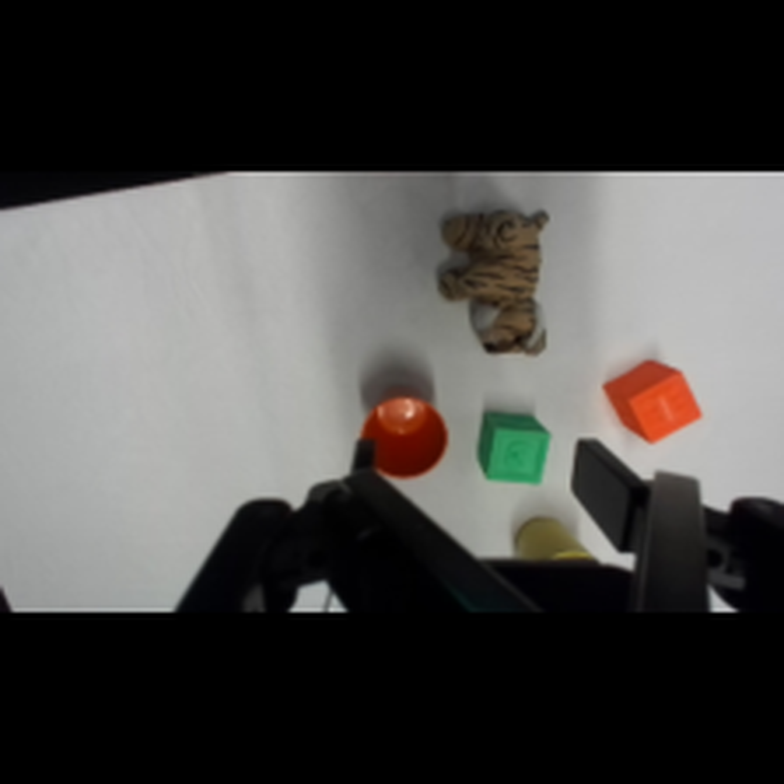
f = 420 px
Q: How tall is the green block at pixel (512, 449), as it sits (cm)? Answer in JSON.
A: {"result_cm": 4.9}
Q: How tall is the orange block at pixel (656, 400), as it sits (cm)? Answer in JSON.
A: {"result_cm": 5.2}
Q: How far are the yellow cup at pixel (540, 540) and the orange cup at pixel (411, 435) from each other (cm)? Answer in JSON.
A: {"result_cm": 18.1}
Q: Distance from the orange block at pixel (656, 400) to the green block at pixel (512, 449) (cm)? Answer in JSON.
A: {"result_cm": 14.3}
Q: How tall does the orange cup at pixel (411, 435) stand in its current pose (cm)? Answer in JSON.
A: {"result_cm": 6.5}
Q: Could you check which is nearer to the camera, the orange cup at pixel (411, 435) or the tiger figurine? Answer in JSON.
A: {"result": "tiger figurine"}
